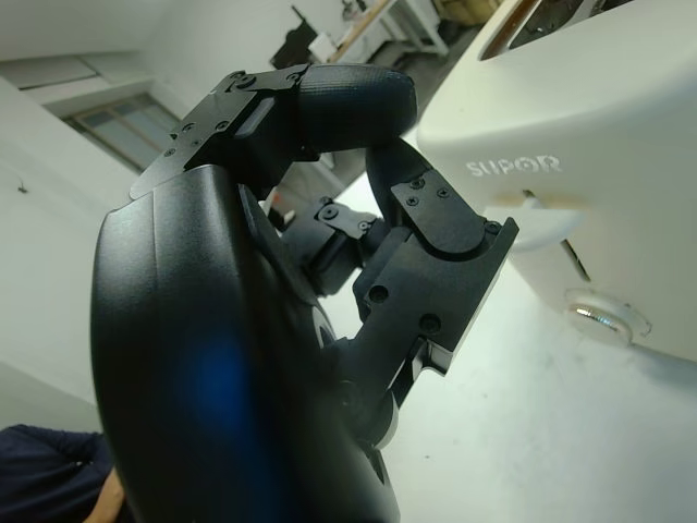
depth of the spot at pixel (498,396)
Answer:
0.22 m.
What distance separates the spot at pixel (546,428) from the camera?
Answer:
0.19 m.
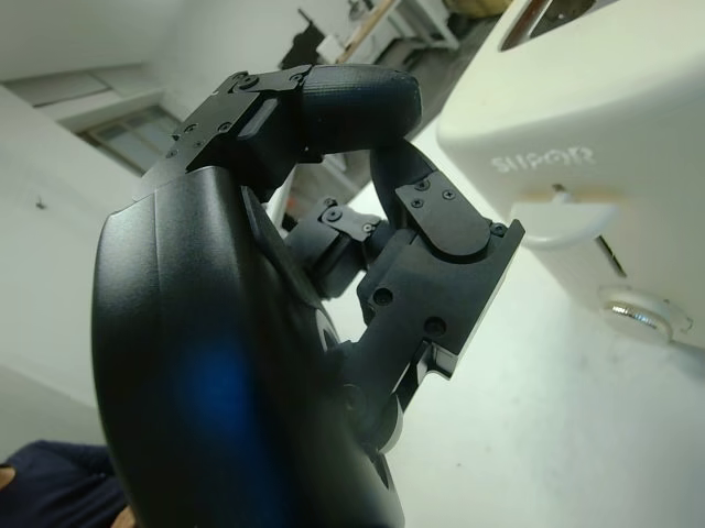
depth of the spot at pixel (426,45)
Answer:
2.57 m.
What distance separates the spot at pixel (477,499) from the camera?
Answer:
0.20 m.
